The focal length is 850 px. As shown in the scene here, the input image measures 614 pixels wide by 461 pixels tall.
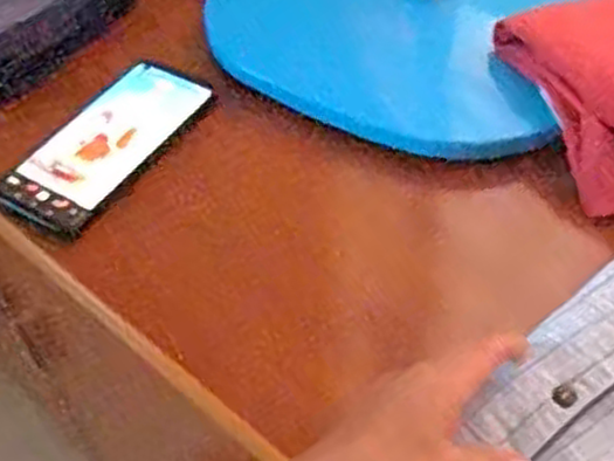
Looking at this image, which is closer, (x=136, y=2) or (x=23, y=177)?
(x=23, y=177)

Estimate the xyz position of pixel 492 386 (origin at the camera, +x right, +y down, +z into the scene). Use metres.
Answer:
(0.091, 0.076, 0.417)

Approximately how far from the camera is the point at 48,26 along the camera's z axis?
26.97 inches

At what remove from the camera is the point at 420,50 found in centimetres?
72.2

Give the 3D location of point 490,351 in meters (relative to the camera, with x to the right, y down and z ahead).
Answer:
(0.086, 0.057, 0.401)

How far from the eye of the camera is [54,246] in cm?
54.1

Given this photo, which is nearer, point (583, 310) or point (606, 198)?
point (583, 310)

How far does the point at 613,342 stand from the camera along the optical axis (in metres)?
0.432

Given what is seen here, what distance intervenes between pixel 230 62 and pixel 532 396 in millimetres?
366

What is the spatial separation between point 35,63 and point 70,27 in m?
0.044

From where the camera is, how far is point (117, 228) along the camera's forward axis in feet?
1.813

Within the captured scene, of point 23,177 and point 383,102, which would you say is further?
point 383,102

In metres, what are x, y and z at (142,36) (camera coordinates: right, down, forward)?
(-0.135, -0.158, 0.700)

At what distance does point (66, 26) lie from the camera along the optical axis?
690 mm

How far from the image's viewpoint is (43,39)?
0.680 metres

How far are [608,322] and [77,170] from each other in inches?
13.54

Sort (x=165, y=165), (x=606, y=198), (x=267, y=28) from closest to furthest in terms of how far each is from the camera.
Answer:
(x=606, y=198)
(x=165, y=165)
(x=267, y=28)

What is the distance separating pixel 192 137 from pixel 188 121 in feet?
0.046

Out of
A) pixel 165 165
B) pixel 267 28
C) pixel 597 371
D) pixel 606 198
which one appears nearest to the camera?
pixel 597 371

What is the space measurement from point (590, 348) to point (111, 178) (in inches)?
12.56

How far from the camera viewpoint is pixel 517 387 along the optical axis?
16.31 inches

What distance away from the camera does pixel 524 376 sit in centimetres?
41.8

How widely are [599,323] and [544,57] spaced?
194 mm
